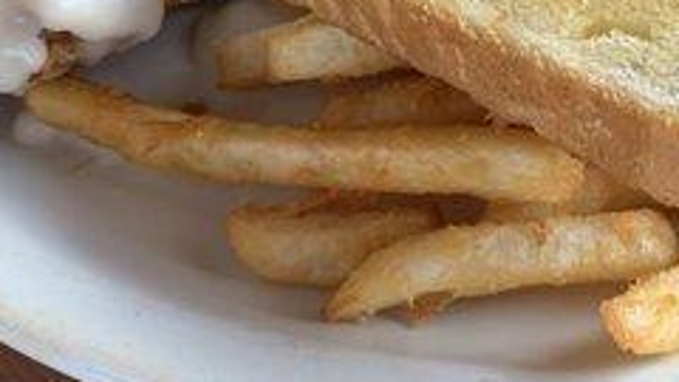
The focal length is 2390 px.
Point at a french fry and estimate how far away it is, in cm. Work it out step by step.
Position in the image: (315, 151)
Edges: (26, 106), (581, 179)
Size in the image = sqrt((581 - 26)**2 + (179 - 106)**2) = 560 px
Actual size ~ 9.5 cm
Distance = focal length * actual size / size in the image = 2390 * 9.5 / 560 = 40.5 cm
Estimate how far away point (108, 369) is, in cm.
37.5
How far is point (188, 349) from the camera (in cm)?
38.2
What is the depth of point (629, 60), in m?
0.405
